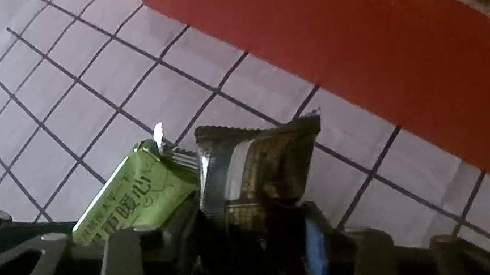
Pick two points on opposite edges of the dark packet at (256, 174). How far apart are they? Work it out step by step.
True span ≈ 3.7 cm
Opposite edges: (200, 179), (308, 171)
Span in pixels = √((308 − 200)² + (179 − 171)²) = 108 px
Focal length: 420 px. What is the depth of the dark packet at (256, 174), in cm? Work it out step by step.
Depth = focal length × true span / span in pixels = 420 × 3.7 / 108 = 14.4 cm
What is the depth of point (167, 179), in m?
0.185
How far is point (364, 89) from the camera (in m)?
0.184
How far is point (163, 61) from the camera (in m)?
0.252
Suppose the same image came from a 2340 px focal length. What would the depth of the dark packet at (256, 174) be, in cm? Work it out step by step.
Depth = focal length × true span / span in pixels = 2340 × 3.7 / 108 = 80.2 cm
